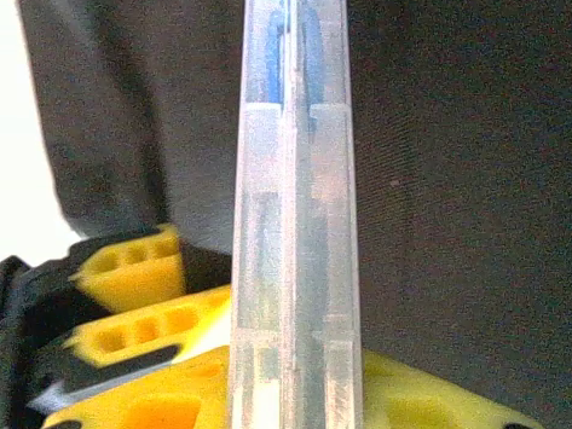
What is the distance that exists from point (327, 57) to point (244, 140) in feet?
0.061

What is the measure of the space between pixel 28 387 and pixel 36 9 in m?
0.182

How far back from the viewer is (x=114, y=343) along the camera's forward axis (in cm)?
16.1

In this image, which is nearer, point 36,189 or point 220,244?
point 220,244

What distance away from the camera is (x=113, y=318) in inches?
6.43

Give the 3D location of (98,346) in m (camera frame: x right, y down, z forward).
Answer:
(-0.062, 0.043, 0.157)

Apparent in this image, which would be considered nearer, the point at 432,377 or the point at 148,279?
the point at 432,377

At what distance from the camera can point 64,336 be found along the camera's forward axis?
0.539ft

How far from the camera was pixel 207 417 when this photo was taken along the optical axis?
6.8 cm

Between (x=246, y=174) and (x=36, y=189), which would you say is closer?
(x=246, y=174)

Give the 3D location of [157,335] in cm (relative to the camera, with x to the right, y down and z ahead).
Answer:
(-4.4, 4.1, 16.2)

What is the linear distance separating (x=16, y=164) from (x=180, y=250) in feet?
2.200

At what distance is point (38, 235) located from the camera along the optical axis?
0.749 meters

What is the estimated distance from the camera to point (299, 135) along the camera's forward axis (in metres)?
0.069

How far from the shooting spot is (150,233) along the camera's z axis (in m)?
0.199

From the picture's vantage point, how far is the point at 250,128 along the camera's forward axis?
0.233 ft

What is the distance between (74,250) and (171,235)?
0.129 feet

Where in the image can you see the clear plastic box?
(294, 127)
